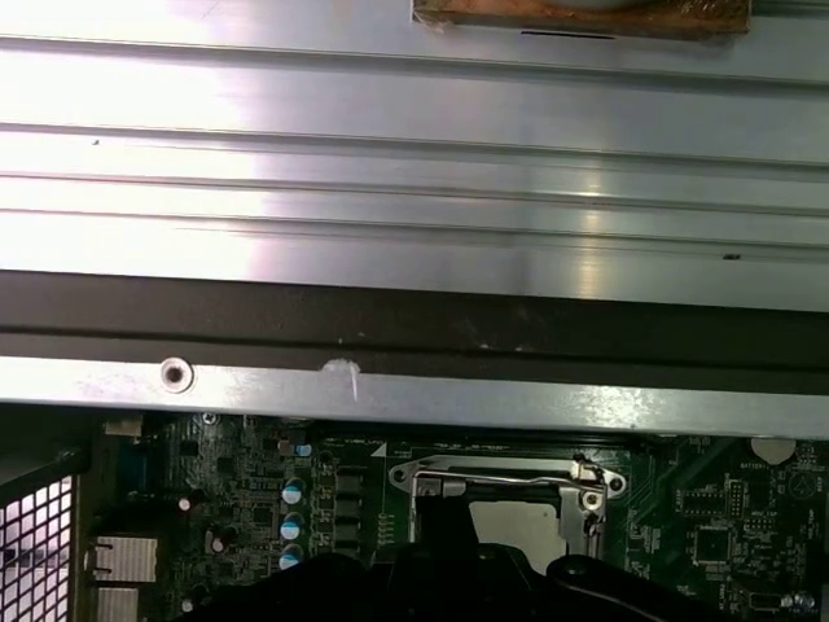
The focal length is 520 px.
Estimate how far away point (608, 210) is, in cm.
25.2
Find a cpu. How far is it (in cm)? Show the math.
Position in the image: (529, 521)
Edge pixels: (474, 501), (565, 549)
Span in pixels = sqrt((565 - 474)^2 + (549 - 501)^2) = 103 px
True span: about 4.4 cm
Depth = focal length * true span / span in pixels = 520 * 4.4 / 103 = 22.2 cm
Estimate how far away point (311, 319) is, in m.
0.070
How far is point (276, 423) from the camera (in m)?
0.219
